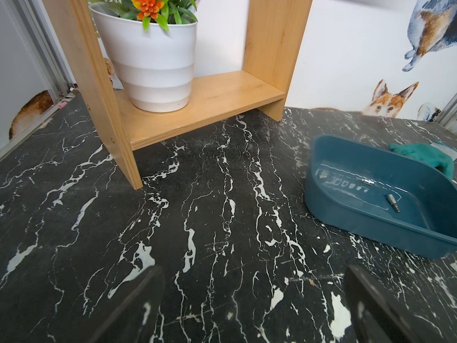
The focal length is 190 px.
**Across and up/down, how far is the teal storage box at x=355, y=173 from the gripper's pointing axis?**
To line the gripper up with the teal storage box at x=355, y=173 in its own frame, it should move 203 mm to the right and 98 mm down.

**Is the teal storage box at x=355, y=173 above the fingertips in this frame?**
Yes.

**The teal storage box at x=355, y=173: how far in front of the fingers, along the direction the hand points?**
278 mm from the fingertips.

